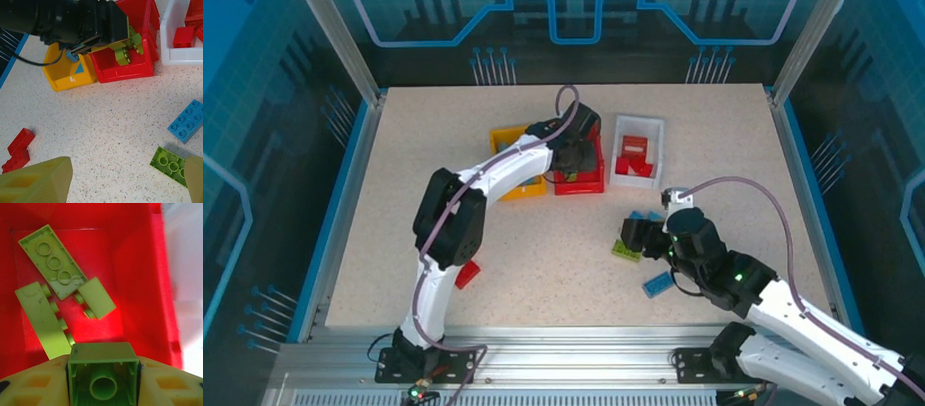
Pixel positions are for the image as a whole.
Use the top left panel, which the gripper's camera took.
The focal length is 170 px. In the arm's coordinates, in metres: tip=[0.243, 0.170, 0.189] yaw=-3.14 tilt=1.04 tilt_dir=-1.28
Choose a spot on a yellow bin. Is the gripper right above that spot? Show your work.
Yellow bin: pixel (66, 77)
Going straight down, the gripper lands at: (179, 182)
Error right in the picture ≈ -0.218 m
Error up in the picture ≈ 0.227 m
Picture right, in the arm's axes = (cos(yaw), sin(yaw)) = (cos(-3.14), sin(-3.14)) = (-1.000, -0.002)
Picture up, in the arm's axes = (-sin(yaw), cos(yaw)) = (0.002, -1.000)
Move = error right · picture right + error up · picture up = -0.218 · (-1.000, -0.002) + 0.227 · (0.002, -1.000) = (0.218, -0.227) m
New position = tip + move = (0.243, 0.170) + (0.218, -0.227) = (0.461, -0.057) m
Length of the move = √(0.218² + (-0.227)²) = 0.315 m
Lined up (within 0.02 m)? 0.315 ≥ 0.02, so no
